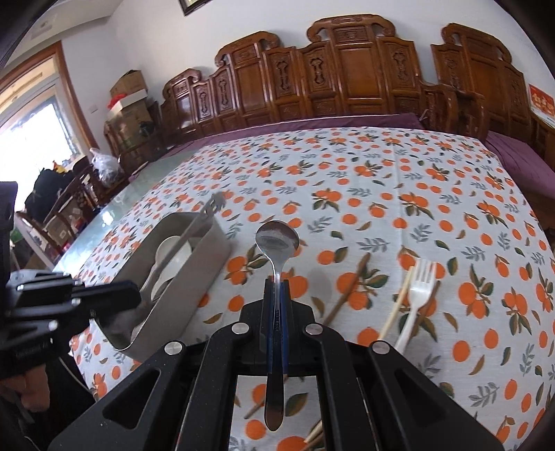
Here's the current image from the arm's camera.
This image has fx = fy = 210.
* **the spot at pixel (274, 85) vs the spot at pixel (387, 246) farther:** spot at pixel (274, 85)
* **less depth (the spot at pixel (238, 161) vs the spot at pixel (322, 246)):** spot at pixel (322, 246)
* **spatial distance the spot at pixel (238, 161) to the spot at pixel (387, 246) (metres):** 0.45
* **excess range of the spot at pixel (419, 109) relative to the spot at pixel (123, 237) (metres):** 0.37
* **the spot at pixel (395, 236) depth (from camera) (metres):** 0.23
